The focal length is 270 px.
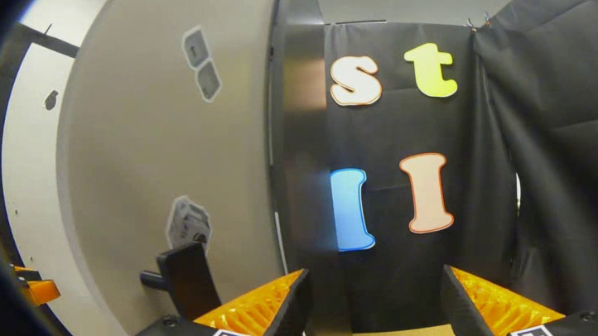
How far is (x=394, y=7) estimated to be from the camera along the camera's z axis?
0.99m

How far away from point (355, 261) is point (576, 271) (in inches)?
26.97

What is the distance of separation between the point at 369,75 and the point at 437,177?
48.8cm

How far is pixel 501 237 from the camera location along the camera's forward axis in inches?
27.00

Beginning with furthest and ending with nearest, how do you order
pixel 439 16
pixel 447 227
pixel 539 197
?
1. pixel 439 16
2. pixel 447 227
3. pixel 539 197

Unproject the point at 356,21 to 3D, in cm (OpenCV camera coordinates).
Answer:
(21.8, -76.8, 102.2)

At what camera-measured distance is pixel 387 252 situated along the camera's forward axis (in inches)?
30.90

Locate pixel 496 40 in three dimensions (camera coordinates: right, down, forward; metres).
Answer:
(0.717, -0.579, 0.682)

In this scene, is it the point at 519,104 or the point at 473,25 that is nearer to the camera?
the point at 519,104

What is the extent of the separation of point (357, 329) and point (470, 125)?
0.97m

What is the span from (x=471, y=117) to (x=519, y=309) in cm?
97.0

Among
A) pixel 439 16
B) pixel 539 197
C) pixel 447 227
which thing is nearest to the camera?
pixel 539 197

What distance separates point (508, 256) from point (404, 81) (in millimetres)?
842

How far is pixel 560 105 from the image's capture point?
408 mm

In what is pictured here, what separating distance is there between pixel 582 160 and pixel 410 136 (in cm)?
56.9

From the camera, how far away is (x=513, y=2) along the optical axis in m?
0.53

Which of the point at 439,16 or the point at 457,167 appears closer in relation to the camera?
the point at 457,167

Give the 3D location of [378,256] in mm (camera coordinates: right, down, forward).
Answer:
(247, 335, 786)

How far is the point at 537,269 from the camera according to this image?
522mm

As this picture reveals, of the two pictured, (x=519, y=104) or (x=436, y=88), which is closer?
(x=519, y=104)

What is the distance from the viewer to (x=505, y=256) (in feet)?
2.17

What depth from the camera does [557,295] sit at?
0.39 m

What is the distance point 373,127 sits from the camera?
0.85 metres
